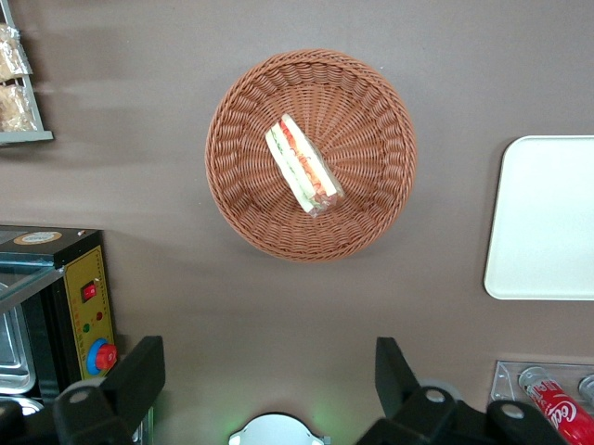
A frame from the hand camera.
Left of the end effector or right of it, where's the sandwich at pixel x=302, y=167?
right

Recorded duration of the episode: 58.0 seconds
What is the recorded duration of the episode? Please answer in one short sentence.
The recorded duration of the episode is 58.0 seconds.

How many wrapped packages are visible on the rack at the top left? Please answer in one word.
Two

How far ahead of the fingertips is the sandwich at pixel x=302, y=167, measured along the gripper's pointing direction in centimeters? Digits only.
31.3

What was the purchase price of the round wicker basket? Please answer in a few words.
Cannot be determined from the photo.

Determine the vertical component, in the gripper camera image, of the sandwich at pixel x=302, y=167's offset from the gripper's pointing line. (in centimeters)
7.8 up

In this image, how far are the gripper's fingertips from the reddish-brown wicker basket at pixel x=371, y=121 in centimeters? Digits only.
42.6

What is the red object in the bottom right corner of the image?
A Coca-Cola can

